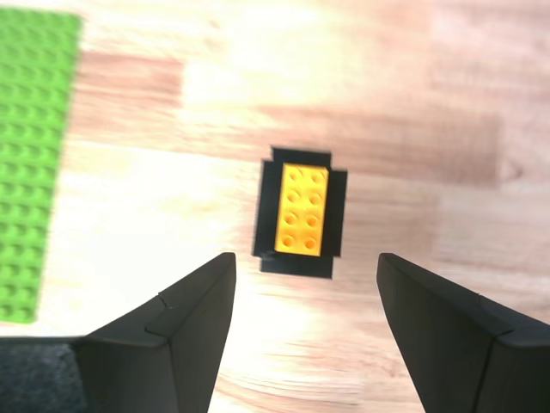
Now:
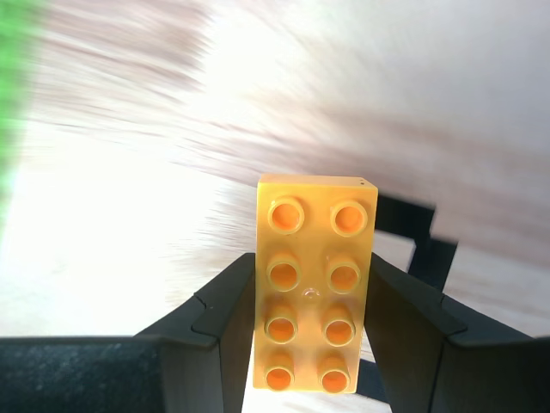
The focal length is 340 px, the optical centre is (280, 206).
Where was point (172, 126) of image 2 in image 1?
[169, 128]
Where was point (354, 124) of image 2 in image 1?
[277, 113]
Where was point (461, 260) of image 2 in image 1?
[352, 180]
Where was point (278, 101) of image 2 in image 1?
[232, 105]
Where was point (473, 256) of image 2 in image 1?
[358, 177]
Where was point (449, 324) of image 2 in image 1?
on the gripper
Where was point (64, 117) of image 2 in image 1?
[98, 132]
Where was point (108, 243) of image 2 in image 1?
[133, 207]
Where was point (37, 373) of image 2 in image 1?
on the gripper
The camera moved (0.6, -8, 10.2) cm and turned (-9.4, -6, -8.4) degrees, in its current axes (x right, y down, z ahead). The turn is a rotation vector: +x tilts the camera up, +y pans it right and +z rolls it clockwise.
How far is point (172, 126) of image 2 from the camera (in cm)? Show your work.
Same point in image 1: (169, 128)
Lens distortion: small
Corrected for the turn = (169, 128) rotated by (9.4, 6, 8.4) degrees = (219, 56)
Disparity in y = 56 - 126 = -70 px
Pixels from centre = 56 - 206 = -150 px
Depth = (focal length * move down - pixels from centre * move ahead) / disparity = (340 * (-8) - (-150) * 10.2) / (-70) = (-2720 - (-1530)) / (-70) = -1190 / (-70) = 17.0 cm
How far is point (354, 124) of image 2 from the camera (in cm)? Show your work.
Same point in image 1: (277, 113)
Lens distortion: small
Corrected for the turn = (277, 113) rotated by (9.4, 6, 8.4) degrees = (332, 52)
Disparity in y = 52 - 124 = -72 px
Pixels from centre = 52 - 206 = -154 px
Depth = (focal length * move down - pixels from centre * move ahead) / disparity = (340 * (-8) - (-154) * 10.2) / (-72) = (-2720 - (-1570.8)) / (-72) = -1149.2 / (-72) = 16.0 cm
